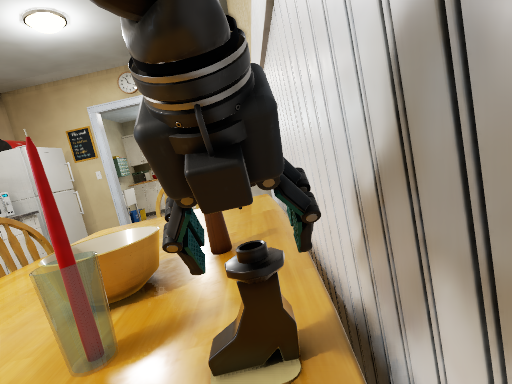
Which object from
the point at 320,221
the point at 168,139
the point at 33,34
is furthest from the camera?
the point at 33,34

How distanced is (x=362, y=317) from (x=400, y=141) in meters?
0.264

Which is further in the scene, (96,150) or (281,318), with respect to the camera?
(96,150)

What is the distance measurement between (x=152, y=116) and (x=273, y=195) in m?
1.872

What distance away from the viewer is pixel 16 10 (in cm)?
252.8

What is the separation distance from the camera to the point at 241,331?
311mm

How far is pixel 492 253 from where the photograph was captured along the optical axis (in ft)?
0.416

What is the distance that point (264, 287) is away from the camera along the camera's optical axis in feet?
1.001

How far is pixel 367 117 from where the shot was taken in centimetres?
22.5

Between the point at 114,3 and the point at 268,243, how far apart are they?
0.667m

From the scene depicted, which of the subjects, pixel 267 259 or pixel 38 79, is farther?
pixel 38 79

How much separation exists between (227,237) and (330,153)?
0.461 meters

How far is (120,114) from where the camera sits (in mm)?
7181

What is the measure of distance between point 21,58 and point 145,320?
13.670ft

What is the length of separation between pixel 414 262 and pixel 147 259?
517mm

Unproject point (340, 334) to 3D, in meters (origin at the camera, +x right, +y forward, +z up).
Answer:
(0.098, 0.346, -0.165)

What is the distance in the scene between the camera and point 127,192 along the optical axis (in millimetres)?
6211

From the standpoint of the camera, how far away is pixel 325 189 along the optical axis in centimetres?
41.6

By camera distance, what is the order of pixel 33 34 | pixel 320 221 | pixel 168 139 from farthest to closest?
pixel 33 34 → pixel 320 221 → pixel 168 139

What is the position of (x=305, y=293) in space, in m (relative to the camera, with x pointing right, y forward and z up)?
(0.076, 0.458, -0.155)

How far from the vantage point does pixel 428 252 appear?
17.9cm

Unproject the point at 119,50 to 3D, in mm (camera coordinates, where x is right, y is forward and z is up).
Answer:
(-1698, 3720, 1760)

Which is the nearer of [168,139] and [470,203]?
[470,203]
